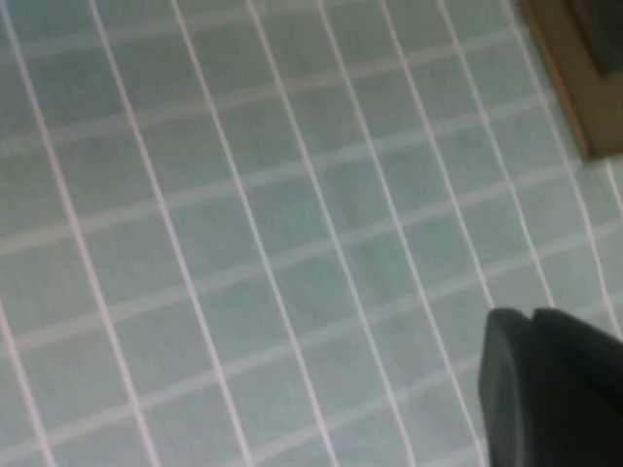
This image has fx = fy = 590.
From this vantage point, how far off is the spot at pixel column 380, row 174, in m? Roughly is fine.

0.33 m

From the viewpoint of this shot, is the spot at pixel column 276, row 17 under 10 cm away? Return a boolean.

False

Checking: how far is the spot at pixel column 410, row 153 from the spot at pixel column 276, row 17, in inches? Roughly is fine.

4 in

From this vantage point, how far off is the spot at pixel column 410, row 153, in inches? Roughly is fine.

13 in

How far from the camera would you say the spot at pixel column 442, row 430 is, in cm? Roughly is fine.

32 cm

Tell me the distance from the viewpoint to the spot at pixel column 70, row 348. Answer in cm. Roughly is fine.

27 cm

